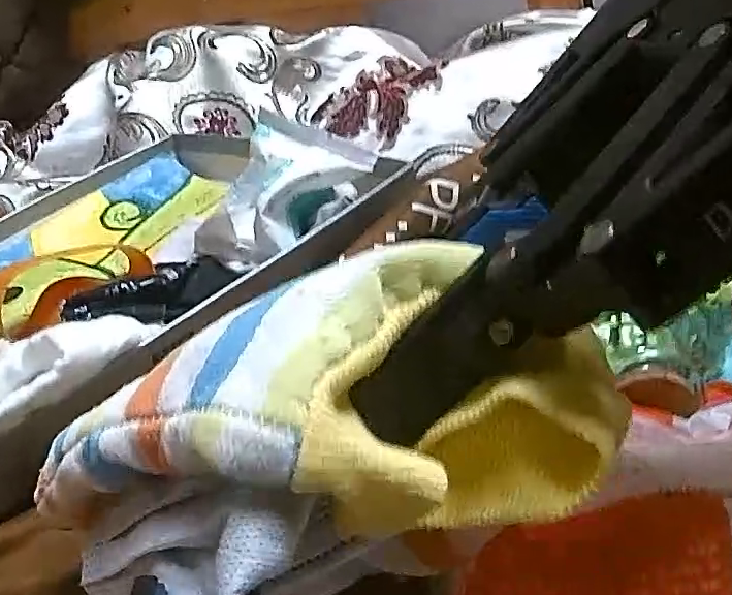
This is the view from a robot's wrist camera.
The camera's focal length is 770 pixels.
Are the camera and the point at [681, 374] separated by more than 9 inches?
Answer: Yes.
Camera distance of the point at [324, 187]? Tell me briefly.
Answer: Depth: 16.8 inches.
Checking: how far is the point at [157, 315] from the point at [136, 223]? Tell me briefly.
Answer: Roughly 8.4 inches.
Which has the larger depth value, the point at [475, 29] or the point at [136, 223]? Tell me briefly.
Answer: Farther: the point at [475, 29]
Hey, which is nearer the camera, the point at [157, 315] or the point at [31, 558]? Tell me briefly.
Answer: That's the point at [31, 558].
